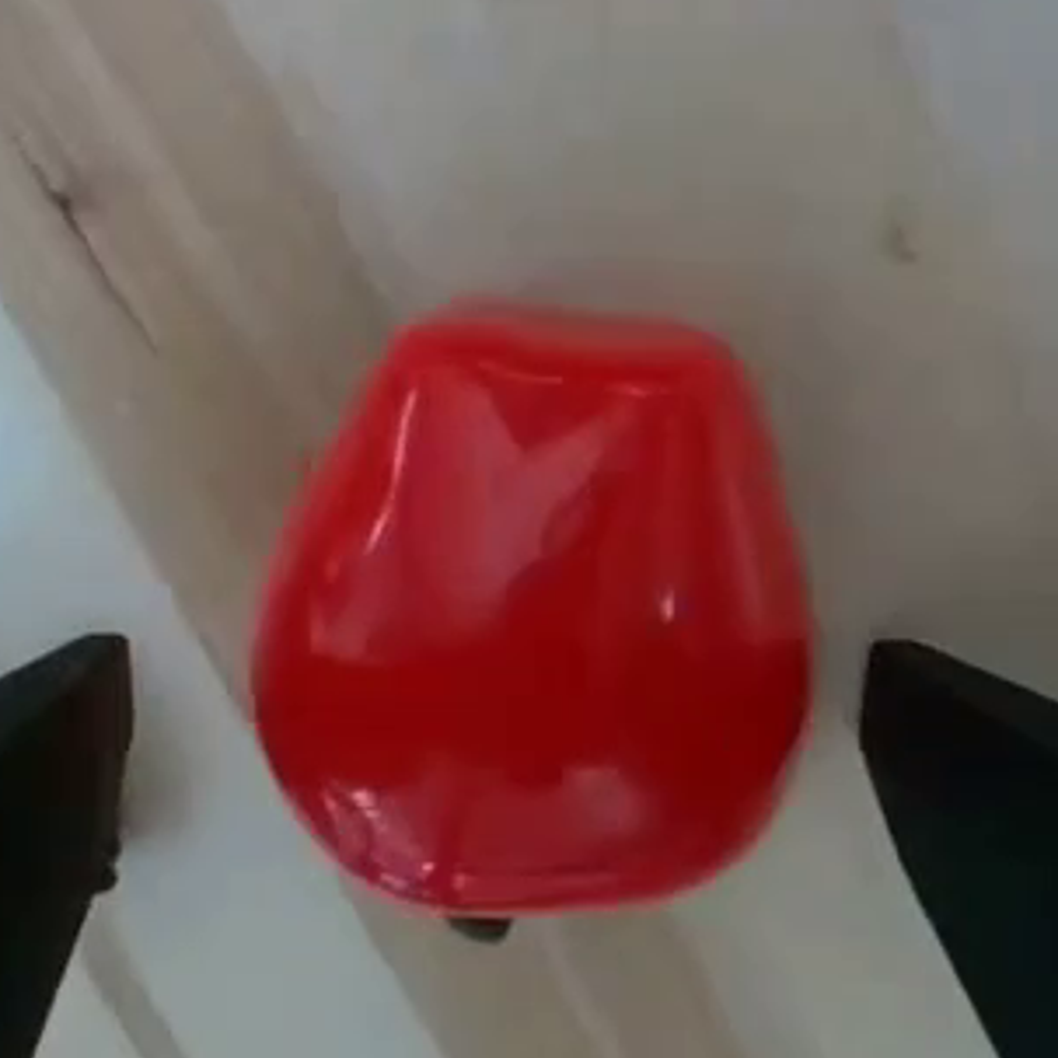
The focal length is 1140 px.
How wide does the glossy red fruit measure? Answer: 4.8 cm
